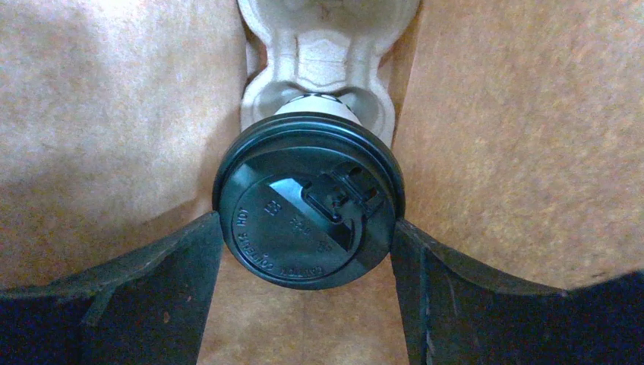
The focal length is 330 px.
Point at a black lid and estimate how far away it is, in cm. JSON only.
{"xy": [309, 194], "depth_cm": 13.3}
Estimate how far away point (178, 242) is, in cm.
10.4
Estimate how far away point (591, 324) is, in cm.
4.1
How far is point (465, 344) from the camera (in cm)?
6.9
